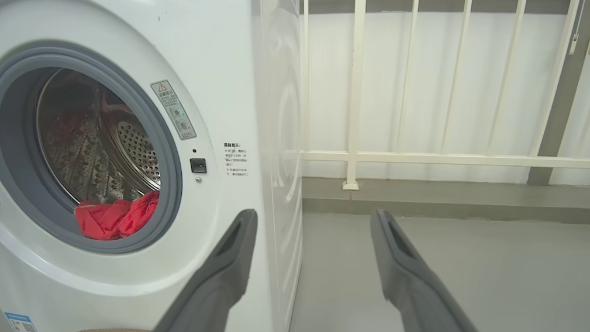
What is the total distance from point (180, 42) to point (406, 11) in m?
1.118

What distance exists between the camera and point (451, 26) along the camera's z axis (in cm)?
117.0

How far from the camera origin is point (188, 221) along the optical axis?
45.1 cm

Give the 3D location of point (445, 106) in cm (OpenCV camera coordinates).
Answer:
(64.7, -26.0, 125.2)

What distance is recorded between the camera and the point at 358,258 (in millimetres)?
933

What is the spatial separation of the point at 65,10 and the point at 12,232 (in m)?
0.412

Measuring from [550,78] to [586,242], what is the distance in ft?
2.250

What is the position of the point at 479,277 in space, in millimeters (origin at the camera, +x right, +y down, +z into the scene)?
(561, 338, 823)

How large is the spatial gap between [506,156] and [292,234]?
1.084 meters

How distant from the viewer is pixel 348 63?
1253 millimetres

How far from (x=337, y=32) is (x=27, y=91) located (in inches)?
41.63

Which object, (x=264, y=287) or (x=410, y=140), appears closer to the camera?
(x=264, y=287)

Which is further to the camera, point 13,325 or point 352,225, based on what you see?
point 352,225

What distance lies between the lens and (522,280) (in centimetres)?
80.1

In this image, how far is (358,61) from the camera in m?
1.162

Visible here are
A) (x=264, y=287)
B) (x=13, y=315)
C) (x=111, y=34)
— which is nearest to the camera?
(x=111, y=34)

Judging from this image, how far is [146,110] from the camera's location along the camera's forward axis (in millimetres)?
402

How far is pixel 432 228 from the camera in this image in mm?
1101

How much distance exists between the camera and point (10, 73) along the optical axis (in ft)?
1.369

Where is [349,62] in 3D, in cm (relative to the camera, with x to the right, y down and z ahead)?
(22.6, -43.5, 125.2)

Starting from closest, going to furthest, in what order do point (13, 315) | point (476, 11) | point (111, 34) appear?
point (111, 34)
point (13, 315)
point (476, 11)

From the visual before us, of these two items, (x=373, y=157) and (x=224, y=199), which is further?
(x=373, y=157)

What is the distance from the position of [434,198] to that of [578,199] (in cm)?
62.0
